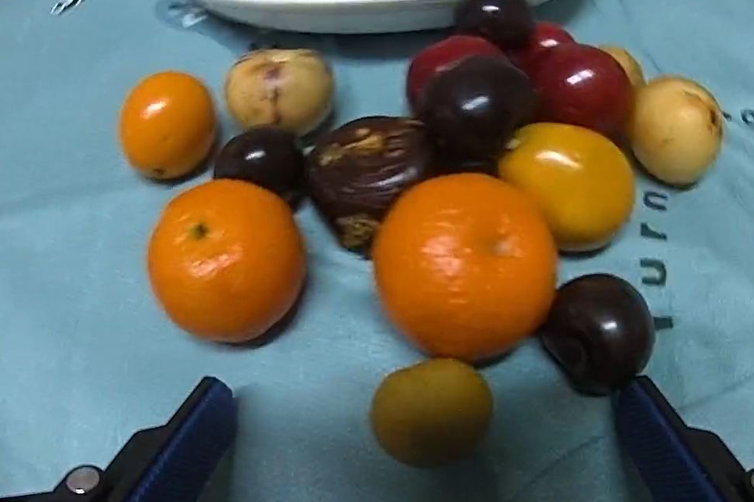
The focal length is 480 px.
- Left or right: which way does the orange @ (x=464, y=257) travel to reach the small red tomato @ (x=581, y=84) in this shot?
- Right.
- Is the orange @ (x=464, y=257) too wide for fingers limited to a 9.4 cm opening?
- No.
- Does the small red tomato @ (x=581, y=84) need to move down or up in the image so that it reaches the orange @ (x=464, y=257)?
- Down.
